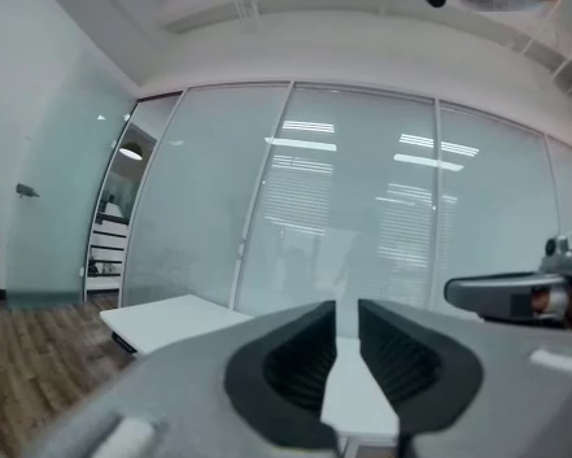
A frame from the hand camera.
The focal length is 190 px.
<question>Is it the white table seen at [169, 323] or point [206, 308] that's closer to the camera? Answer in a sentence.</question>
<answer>Checking the white table seen at [169, 323] against point [206, 308], the one with less depth is the white table seen at [169, 323].</answer>
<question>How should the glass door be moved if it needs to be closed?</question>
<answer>Slowly, by its handle</answer>
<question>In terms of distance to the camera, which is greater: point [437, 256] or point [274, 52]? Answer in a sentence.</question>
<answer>From the camera's viewpoint, the farther of point [437, 256] and point [274, 52] is point [274, 52].</answer>
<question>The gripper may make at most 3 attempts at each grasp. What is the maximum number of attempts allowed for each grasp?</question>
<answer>3 attempts</answer>
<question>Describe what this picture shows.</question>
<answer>A wide-angle view past a dark gripper shows a room with a wood-look floor, white tabletops, a wall of frosted glass panels and an open door on the left.</answer>
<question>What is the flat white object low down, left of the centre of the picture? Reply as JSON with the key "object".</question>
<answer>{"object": "tabletop"}</answer>
